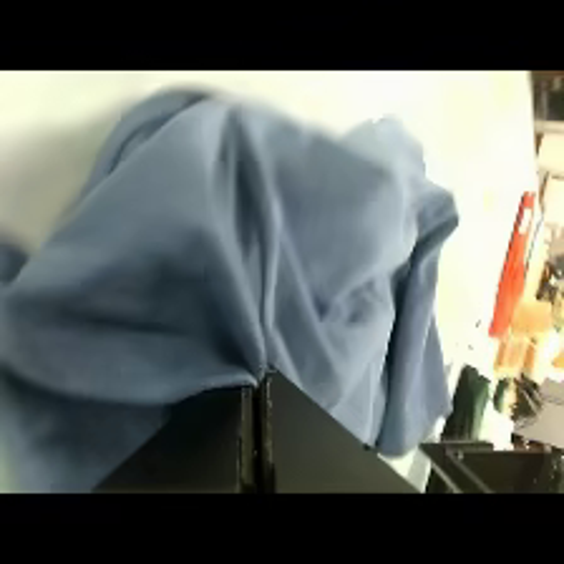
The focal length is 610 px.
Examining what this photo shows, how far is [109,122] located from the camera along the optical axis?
0.607 ft

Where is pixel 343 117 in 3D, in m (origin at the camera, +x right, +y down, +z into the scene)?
(0.044, -0.096, 0.333)

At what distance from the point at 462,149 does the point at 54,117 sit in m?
0.513

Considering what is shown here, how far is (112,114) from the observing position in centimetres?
18.5

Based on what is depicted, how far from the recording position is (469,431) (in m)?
0.993

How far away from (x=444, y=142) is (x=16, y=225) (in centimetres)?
45.1

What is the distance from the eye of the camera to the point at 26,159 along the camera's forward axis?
163mm

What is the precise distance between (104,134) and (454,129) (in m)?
0.446

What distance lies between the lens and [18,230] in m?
0.166

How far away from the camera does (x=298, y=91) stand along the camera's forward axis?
0.930 ft

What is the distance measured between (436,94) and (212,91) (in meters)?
0.307

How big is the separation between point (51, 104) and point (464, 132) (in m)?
0.511

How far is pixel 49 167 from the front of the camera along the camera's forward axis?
0.557 feet

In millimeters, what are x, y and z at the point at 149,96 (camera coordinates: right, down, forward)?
(-37, -64, 197)

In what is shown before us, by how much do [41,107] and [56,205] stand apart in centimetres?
2.8

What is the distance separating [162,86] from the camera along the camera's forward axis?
0.662ft

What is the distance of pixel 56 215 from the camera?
17.6cm

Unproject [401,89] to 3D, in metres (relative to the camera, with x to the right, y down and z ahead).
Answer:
(0.093, -0.136, 0.405)
